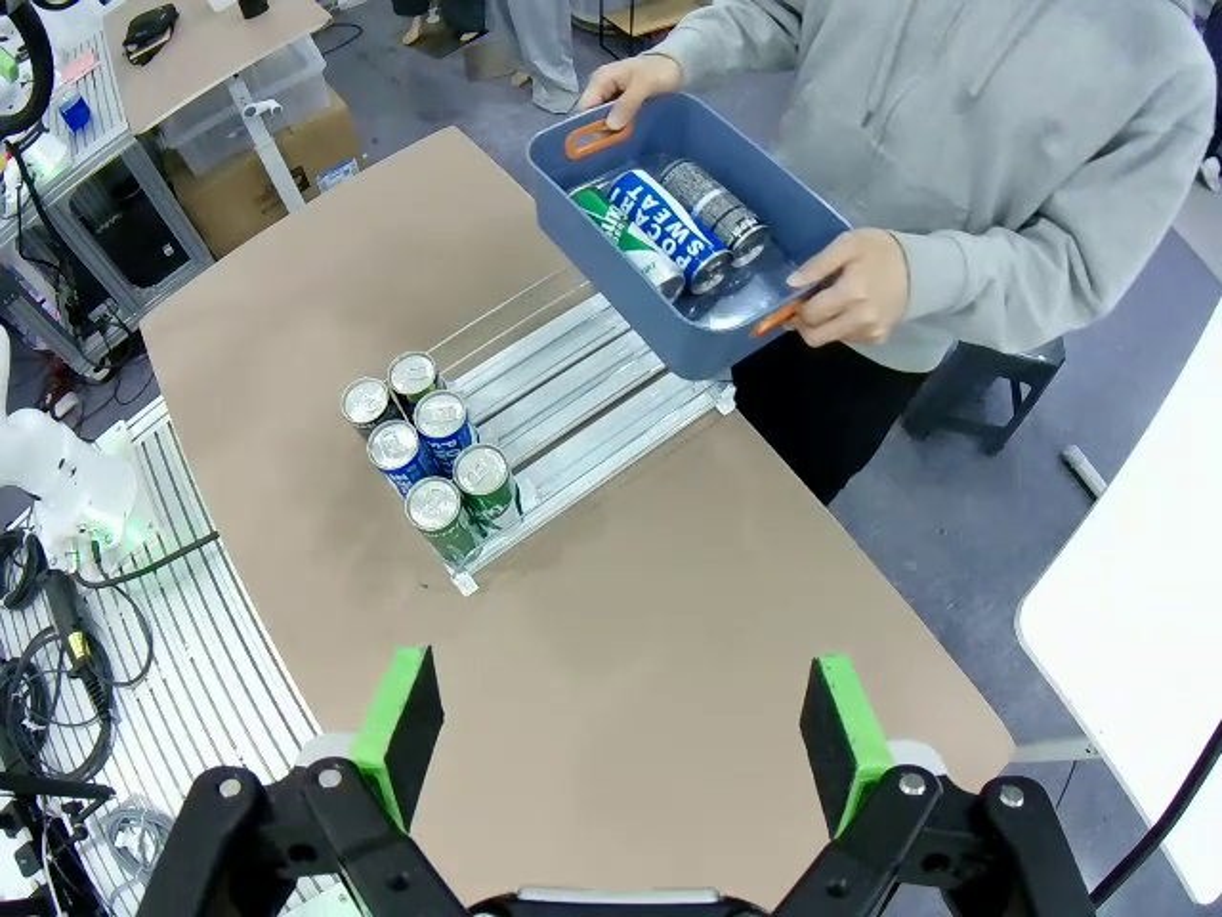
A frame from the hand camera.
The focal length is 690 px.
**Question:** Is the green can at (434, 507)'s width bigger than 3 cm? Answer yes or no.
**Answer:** yes

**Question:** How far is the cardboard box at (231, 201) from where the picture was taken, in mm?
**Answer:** 1794

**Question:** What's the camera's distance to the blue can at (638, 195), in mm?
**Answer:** 599

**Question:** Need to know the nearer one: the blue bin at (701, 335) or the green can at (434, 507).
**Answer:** blue bin

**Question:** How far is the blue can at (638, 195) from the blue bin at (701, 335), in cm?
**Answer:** 17.9

